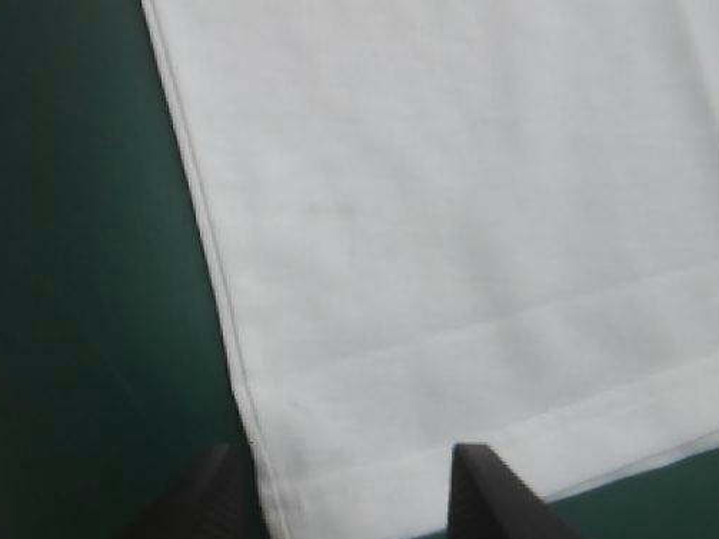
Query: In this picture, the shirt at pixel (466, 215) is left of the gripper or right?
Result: right
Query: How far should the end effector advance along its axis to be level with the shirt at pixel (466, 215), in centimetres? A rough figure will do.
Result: 9
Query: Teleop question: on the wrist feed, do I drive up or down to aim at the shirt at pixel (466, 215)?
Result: up
